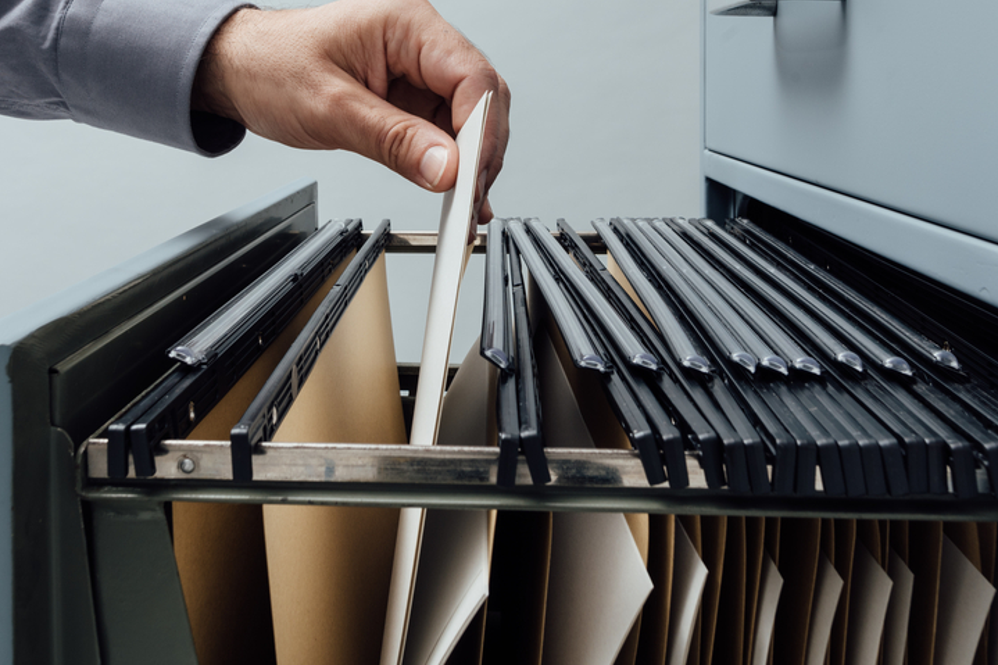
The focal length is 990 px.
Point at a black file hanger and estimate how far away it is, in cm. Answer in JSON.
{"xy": [635, 376], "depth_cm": 43.4}
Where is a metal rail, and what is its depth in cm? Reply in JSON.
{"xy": [475, 486], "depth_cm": 38.1}
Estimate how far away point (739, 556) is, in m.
0.452
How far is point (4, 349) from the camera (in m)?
0.367
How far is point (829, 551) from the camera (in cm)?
45.8
